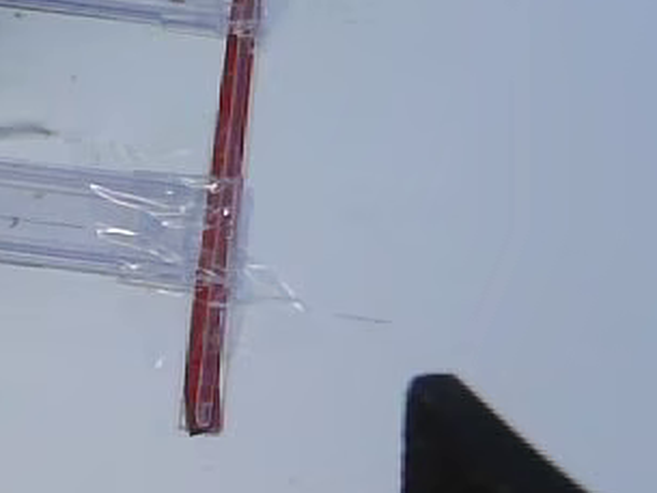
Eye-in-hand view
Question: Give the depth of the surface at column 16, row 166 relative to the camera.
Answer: 336mm.

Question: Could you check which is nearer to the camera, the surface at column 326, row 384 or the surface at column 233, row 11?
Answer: The surface at column 326, row 384.

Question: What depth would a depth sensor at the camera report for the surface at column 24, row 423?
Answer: 292mm.

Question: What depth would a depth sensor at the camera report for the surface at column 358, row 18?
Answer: 397mm.

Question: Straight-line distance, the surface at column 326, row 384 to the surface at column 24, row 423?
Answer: 88mm.

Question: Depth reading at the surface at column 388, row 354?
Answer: 324mm.

